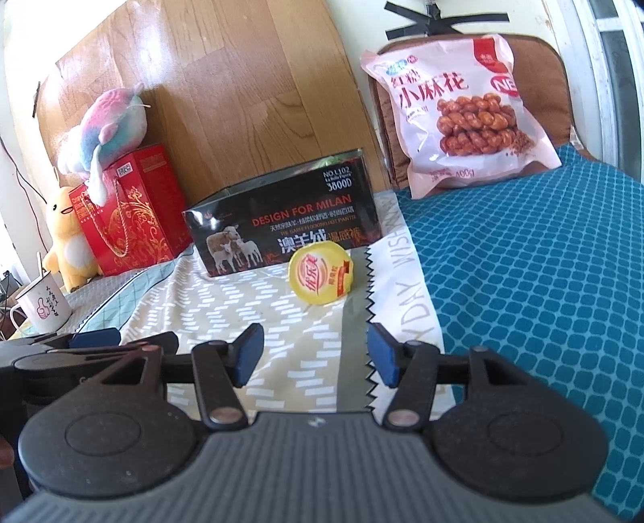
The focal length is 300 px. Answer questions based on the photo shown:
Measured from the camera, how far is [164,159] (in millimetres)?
482

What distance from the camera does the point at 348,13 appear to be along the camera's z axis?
1.181ft

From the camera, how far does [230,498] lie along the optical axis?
0.034 m

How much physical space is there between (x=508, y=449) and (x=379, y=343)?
0.229ft

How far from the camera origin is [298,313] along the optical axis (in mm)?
223

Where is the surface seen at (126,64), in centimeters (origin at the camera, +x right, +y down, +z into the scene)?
(-37.4, -38.5, 41.7)

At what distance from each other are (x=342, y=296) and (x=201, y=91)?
43.6cm

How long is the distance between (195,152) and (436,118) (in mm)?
407

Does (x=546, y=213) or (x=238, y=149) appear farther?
(x=238, y=149)

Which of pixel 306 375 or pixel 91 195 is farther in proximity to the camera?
pixel 91 195

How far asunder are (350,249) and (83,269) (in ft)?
1.878

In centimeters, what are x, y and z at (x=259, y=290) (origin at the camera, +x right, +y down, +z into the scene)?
(-5.0, 3.0, 27.0)

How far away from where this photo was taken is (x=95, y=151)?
14.12 inches

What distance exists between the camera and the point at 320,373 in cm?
16.2

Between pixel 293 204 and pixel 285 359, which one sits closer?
pixel 285 359

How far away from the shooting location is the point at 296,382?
0.161 metres

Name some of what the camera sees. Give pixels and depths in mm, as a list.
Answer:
- pink fried-dough-twist bag [455,117]: 306 mm
- yellow-lidded milk tea cup [320,274]: 221 mm

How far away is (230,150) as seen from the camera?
487mm
